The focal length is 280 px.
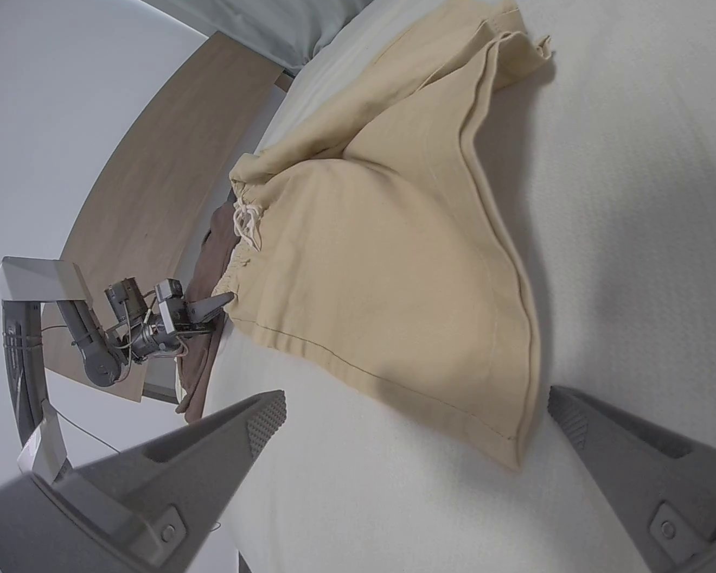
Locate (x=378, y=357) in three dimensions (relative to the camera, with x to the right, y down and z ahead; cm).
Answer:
(1.0, 3.8, 14.8)

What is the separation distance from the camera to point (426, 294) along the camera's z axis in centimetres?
13.3

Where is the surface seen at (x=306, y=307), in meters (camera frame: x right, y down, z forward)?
(-0.039, 0.016, 0.215)

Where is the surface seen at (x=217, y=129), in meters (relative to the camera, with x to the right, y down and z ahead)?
(-0.586, -0.596, 0.987)

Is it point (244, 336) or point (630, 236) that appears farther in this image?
point (244, 336)

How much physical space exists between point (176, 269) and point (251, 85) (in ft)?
2.795

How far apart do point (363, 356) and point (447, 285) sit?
0.211 ft

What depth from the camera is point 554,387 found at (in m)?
0.073

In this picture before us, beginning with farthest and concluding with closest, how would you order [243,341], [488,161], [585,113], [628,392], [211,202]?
[211,202] > [243,341] > [488,161] > [585,113] > [628,392]

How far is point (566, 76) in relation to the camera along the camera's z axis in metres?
0.090

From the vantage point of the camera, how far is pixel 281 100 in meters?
1.164

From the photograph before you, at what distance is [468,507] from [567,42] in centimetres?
22.8

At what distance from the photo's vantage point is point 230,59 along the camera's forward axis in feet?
3.282

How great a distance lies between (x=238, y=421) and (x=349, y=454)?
8.9 cm

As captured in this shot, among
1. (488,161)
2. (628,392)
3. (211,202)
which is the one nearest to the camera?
(628,392)

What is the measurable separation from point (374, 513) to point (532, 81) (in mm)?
237

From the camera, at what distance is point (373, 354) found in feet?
0.498

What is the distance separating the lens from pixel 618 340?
61mm

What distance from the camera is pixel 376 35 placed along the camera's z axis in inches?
15.98

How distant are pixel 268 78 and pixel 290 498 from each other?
4.865 ft

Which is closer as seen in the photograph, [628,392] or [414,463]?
[628,392]

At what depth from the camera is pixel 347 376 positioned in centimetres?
16.4

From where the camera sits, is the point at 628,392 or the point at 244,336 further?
the point at 244,336
